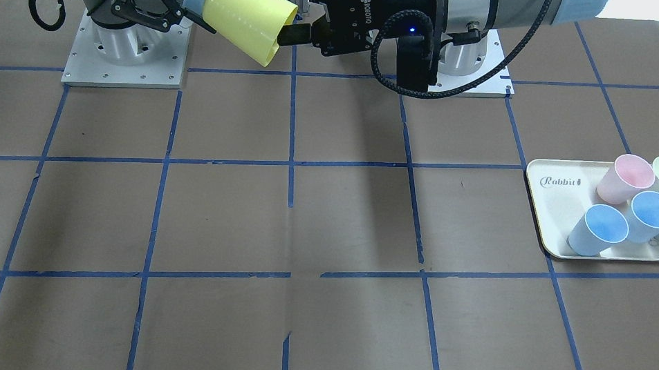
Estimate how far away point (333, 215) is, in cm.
91.3
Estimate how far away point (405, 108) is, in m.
1.054
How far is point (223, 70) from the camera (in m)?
1.086
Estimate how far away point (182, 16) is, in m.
0.518
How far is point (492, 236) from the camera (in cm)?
90.9
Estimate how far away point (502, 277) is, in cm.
86.9
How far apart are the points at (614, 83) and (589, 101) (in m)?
0.092
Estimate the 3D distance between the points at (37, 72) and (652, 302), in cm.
131.3
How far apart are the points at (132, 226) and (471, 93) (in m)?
0.769
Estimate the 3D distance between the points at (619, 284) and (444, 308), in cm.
32.9
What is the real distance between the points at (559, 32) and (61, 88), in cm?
117.6
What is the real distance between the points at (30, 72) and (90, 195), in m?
0.371
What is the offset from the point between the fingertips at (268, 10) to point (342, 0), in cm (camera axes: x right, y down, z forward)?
7.5, 0.7, -4.1
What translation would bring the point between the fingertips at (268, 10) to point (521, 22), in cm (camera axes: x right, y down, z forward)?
24.4, 2.8, -4.1
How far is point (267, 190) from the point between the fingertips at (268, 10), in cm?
48.1
